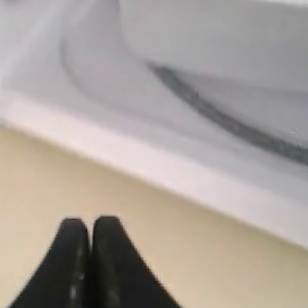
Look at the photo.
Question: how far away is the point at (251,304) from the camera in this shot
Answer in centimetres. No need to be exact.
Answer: About 26cm

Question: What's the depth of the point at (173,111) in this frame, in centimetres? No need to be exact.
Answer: About 26cm

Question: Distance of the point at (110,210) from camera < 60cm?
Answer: Yes

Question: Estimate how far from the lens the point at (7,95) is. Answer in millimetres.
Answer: About 273mm

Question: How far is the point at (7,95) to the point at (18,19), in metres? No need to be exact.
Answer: About 0.04m

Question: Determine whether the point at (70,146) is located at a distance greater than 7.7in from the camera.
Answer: Yes

